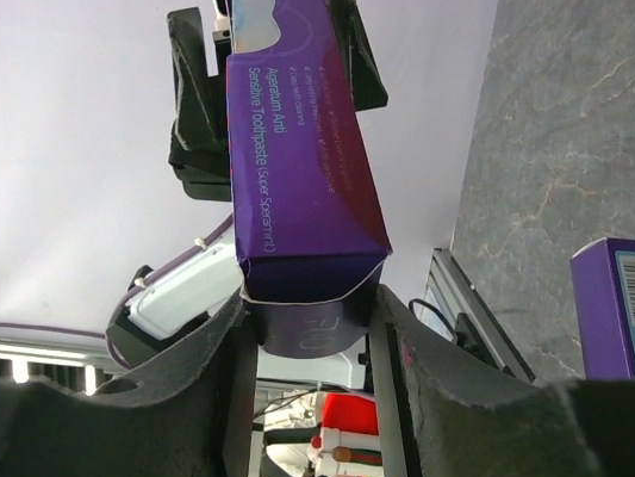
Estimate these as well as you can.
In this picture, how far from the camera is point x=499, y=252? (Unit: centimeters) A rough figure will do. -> About 55 cm
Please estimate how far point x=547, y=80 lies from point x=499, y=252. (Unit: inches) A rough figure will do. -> About 8 in
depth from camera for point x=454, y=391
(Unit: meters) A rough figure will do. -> About 0.07 m
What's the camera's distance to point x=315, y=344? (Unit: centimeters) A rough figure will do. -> About 14 cm
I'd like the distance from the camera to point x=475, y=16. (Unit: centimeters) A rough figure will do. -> About 71 cm
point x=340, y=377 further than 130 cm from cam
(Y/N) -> N
